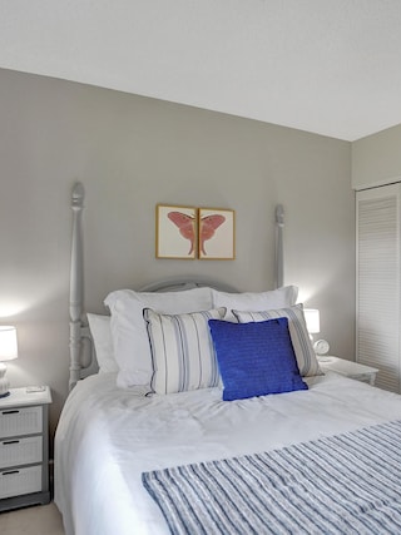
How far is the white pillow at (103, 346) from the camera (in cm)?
239.5
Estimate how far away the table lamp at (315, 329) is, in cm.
311.5
